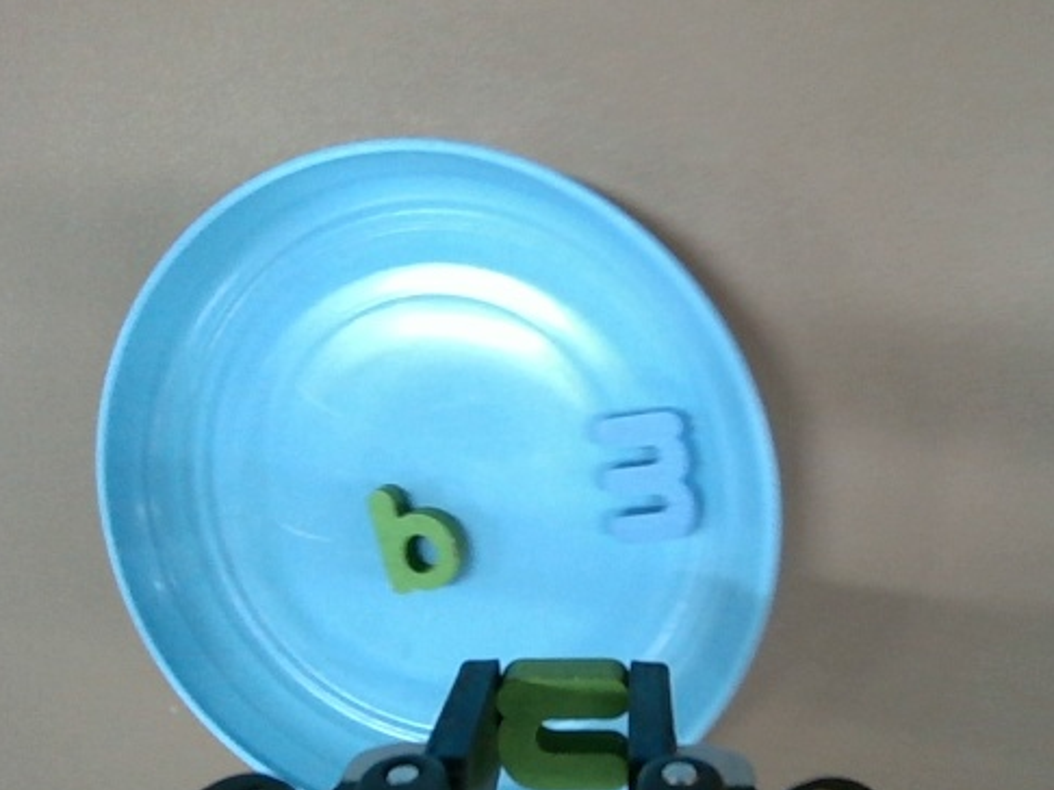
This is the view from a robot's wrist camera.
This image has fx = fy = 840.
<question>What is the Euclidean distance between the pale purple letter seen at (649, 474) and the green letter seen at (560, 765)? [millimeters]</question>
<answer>100mm.</answer>
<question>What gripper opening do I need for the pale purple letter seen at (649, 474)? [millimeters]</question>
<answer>27mm.</answer>
